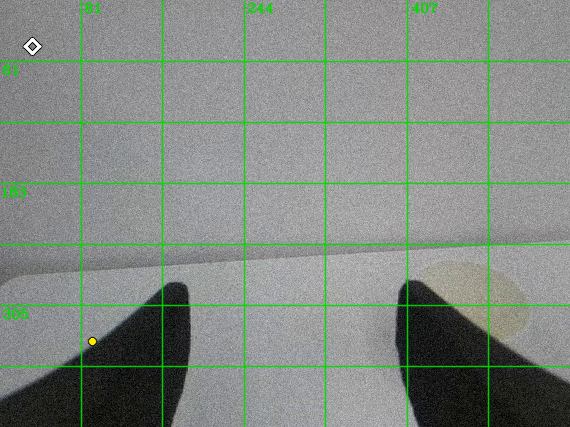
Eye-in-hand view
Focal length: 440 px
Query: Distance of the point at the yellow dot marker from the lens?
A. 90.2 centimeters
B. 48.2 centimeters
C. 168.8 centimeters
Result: B.
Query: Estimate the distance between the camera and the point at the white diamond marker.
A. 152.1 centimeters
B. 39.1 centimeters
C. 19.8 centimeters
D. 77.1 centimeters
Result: B.
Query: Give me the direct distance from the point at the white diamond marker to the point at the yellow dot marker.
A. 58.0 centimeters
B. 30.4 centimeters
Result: B.
